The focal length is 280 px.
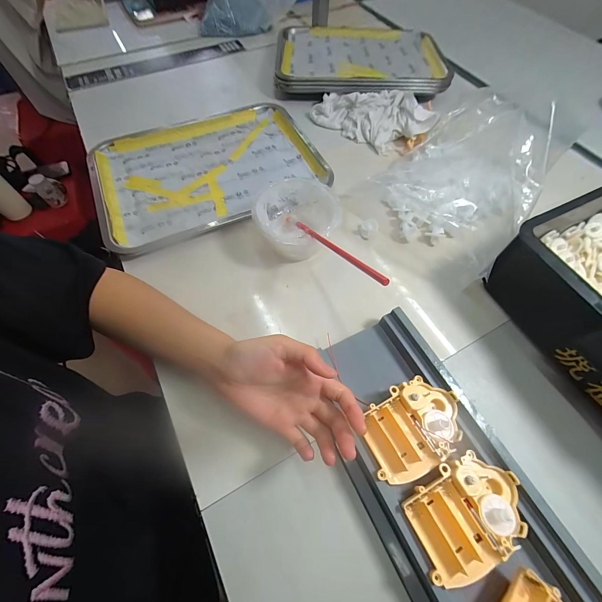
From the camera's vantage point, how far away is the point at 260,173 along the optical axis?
48.0cm

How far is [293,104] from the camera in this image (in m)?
0.59

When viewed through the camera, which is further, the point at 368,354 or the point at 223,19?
the point at 223,19

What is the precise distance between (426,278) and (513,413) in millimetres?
187

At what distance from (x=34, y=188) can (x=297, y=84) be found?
31.15 inches

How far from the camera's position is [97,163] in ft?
1.54

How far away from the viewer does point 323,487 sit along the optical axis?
0.28 metres

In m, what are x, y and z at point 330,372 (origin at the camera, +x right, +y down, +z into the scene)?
(0.024, 0.058, 0.231)

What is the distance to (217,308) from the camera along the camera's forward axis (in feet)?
1.23

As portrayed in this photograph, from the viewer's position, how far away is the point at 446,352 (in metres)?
0.34

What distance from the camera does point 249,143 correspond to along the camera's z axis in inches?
19.78

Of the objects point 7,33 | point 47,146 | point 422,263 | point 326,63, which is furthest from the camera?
point 47,146

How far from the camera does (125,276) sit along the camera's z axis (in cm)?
33.0

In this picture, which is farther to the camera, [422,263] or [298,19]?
[298,19]

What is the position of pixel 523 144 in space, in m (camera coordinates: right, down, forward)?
(0.306, -0.216, 0.388)

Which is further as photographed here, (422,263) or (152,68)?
(152,68)

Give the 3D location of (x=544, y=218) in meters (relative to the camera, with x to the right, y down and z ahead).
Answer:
(0.266, -0.090, 0.308)

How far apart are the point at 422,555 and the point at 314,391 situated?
0.15 meters

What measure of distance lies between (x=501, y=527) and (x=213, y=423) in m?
0.27

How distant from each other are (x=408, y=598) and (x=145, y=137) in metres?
0.70

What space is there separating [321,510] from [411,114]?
0.60 metres

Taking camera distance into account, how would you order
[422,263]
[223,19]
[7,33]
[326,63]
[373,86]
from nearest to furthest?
1. [422,263]
2. [373,86]
3. [326,63]
4. [223,19]
5. [7,33]

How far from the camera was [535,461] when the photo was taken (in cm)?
29.5
